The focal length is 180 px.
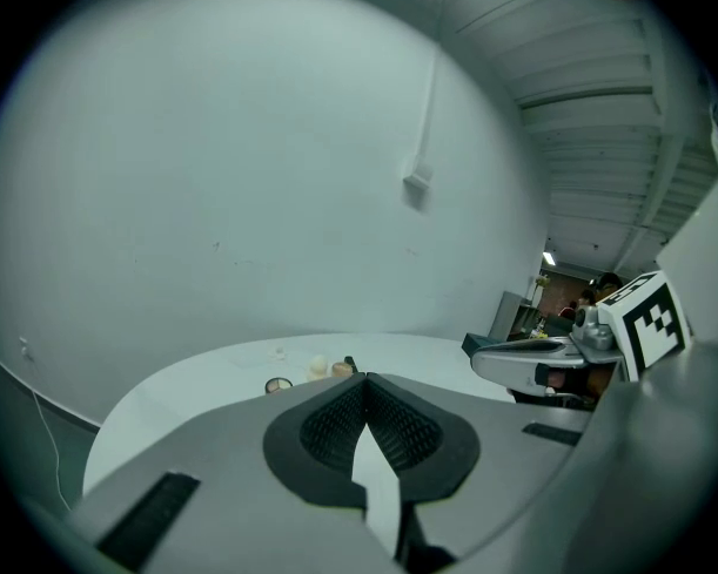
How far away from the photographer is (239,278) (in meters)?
0.427

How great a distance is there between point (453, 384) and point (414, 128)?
0.853 m

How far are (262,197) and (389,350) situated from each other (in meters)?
0.581

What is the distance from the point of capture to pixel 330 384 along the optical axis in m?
0.094

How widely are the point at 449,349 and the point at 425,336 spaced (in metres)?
0.141

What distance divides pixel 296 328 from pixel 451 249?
2.262ft

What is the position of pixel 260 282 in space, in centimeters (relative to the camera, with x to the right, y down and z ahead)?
(-27.1, -1.2, 45.3)

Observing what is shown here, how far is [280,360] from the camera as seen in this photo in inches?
14.86

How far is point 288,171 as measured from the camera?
40.3 cm

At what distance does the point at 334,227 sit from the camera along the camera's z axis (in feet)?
1.620

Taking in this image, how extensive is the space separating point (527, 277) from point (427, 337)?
134.7 cm

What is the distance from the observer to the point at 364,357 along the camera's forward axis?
485mm

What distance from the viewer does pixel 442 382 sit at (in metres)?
0.431

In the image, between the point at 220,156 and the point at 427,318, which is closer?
the point at 220,156

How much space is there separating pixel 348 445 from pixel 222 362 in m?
0.365

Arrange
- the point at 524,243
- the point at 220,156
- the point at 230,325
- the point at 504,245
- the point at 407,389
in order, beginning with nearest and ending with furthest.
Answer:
1. the point at 407,389
2. the point at 220,156
3. the point at 230,325
4. the point at 504,245
5. the point at 524,243

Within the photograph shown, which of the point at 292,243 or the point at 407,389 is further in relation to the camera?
the point at 292,243

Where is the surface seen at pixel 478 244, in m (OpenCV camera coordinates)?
(0.612, -0.216, 0.789)

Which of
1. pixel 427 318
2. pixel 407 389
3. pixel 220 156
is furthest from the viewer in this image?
pixel 427 318

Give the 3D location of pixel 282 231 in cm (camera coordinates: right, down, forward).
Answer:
(-20.4, -14.7, 44.2)

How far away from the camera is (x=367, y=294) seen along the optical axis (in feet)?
1.959

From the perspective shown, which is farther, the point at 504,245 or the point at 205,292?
the point at 504,245

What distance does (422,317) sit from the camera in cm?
74.1
